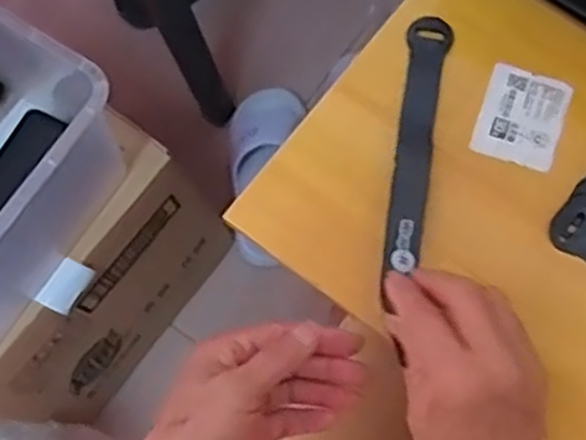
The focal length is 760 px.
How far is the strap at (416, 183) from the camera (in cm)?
43.4
